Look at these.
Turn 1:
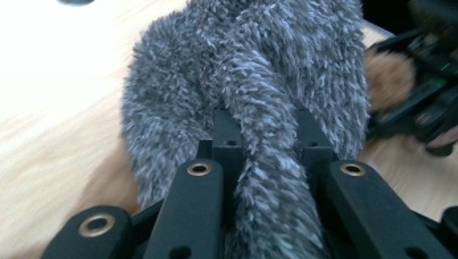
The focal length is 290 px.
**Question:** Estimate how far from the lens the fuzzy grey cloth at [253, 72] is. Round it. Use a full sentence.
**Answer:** The fuzzy grey cloth at [253, 72] is at a depth of 0.10 m.

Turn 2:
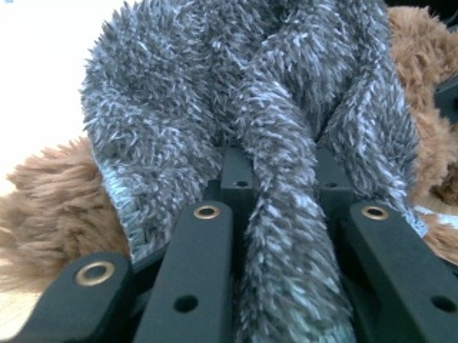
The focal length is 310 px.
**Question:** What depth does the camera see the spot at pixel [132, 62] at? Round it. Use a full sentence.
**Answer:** The estimated depth of the spot at pixel [132, 62] from the camera is 0.13 m.

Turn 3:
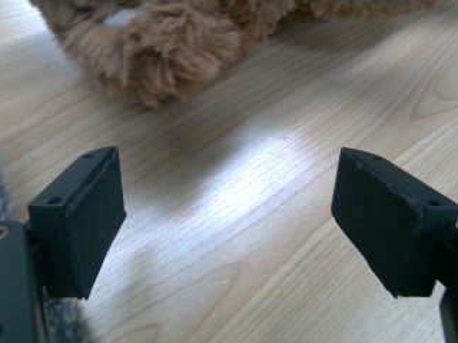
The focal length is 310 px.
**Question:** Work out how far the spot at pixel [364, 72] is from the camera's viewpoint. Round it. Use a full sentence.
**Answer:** Relative to the camera, the spot at pixel [364, 72] sits at a depth of 0.21 m.

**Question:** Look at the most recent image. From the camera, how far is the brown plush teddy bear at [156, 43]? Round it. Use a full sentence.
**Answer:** Measured from the camera, the brown plush teddy bear at [156, 43] is 0.13 m away.

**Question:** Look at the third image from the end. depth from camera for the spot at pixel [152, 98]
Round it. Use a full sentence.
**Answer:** Relative to the camera, the spot at pixel [152, 98] sits at a depth of 0.14 m.

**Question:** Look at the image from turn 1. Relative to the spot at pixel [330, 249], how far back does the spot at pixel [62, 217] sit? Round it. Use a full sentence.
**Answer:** The difference in camera distance, the spot at pixel [62, 217] minus the spot at pixel [330, 249], is 0.15 m.

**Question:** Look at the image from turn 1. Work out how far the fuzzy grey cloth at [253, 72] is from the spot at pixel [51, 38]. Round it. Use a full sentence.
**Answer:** The fuzzy grey cloth at [253, 72] and the spot at pixel [51, 38] sit about 0.31 m from each other.

